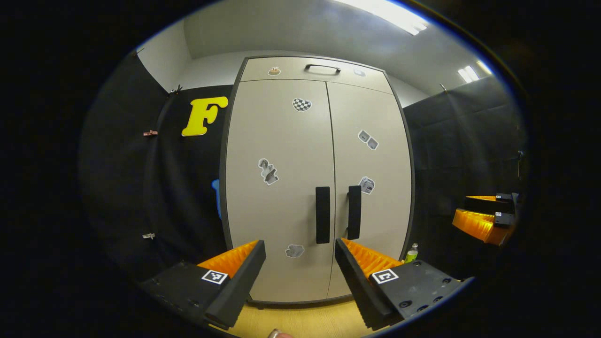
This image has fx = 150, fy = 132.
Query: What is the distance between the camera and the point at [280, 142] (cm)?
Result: About 32.3 centimetres
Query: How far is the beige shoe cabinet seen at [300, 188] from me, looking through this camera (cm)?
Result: About 31.8 centimetres
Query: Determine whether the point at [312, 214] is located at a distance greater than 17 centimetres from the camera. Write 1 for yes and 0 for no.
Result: 1
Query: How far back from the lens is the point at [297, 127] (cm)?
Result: About 32.9 centimetres
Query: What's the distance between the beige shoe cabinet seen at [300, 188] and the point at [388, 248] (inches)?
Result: About 12.8 inches
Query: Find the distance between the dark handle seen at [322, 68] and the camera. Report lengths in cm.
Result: About 35.2 centimetres
